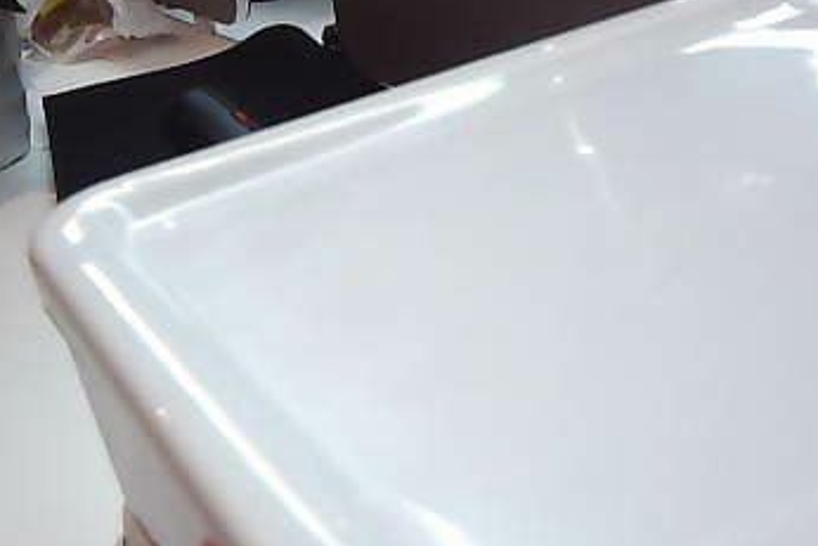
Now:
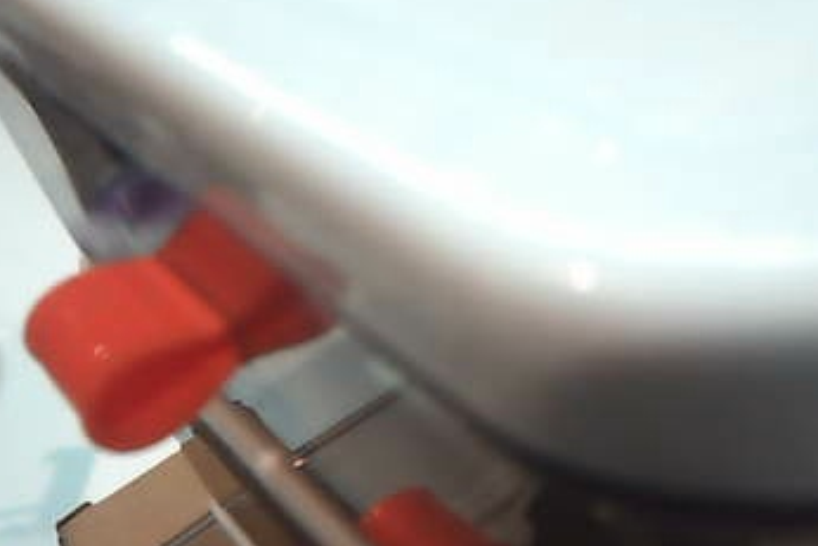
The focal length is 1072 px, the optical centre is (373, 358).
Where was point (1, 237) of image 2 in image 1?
out of view
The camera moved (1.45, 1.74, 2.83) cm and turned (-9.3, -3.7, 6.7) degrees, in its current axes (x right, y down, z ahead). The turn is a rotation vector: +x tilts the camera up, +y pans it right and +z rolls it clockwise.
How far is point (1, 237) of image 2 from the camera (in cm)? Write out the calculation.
Match in image 1: out of view, so can't triangulate
Estimated depth ≈ 57.0 cm
